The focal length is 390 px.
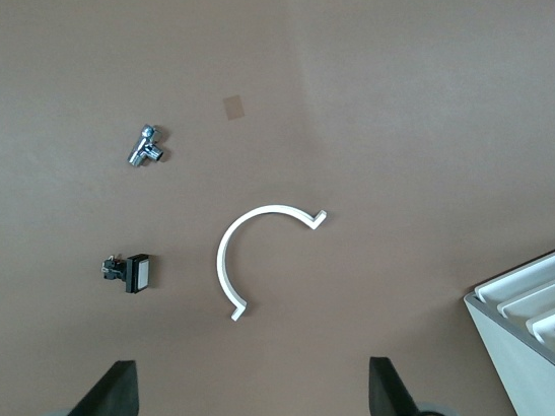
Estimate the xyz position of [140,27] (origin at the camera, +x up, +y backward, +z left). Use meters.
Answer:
(0.245, -0.538, 0.186)

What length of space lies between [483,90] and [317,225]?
11.41 inches

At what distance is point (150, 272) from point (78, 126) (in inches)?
9.04

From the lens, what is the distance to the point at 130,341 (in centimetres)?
58.1

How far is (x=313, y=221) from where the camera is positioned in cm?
53.9

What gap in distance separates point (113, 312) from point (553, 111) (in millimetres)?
683

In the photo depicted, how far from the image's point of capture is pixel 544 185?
1.767 ft

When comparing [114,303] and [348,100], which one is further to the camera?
[114,303]

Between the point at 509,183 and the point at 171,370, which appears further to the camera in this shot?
the point at 171,370

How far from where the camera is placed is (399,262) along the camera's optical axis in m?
0.556

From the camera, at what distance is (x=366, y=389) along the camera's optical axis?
0.575 meters

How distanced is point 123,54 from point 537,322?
60.5cm

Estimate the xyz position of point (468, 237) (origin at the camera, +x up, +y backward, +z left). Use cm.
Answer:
(-4.2, -54.9, -26.9)

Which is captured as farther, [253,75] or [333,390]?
[333,390]

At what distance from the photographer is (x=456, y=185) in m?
0.543

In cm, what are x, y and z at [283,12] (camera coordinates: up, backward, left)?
(26.1, -53.0, -0.8)

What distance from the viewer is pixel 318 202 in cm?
55.3

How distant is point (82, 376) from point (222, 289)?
258 millimetres

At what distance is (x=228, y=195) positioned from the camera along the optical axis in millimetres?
556

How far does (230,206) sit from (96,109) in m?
0.231

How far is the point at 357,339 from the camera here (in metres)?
0.569
